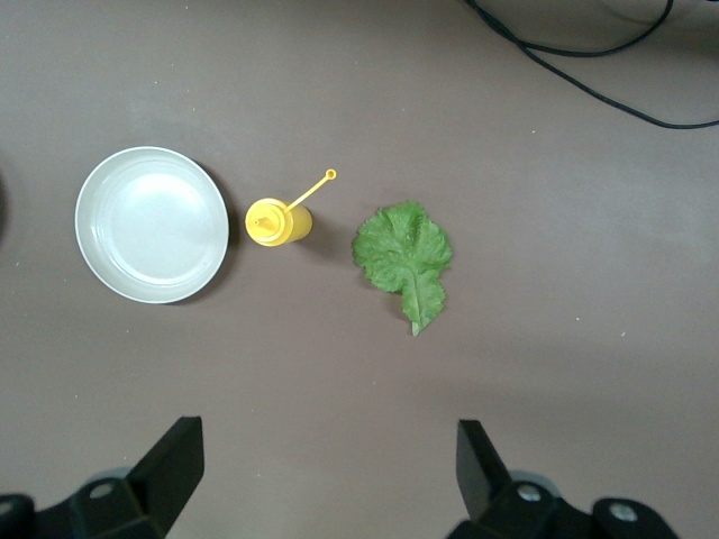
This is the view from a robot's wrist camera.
lettuce leaf pixel:
column 404, row 253
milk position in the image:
Not in this picture
